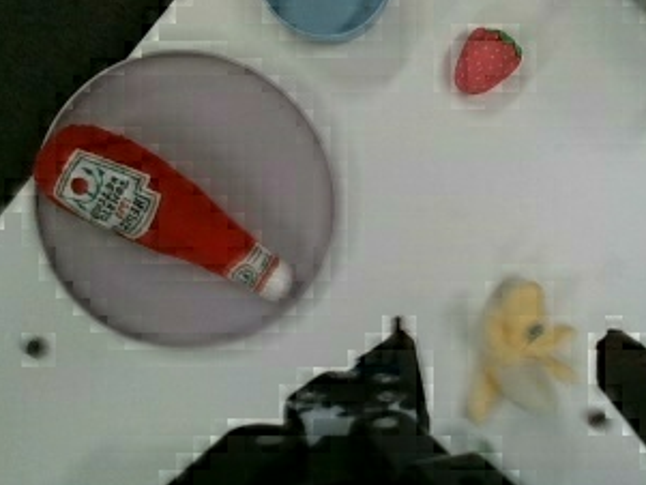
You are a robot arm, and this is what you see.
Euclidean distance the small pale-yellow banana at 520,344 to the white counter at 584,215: 4.9 inches
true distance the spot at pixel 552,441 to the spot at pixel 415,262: 7.6 inches
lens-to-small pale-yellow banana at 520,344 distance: 22.1 inches
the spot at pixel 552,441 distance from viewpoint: 21.9 inches
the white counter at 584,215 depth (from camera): 22.1 inches
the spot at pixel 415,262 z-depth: 22.5 inches
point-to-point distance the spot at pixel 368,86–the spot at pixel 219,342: 10.2 inches
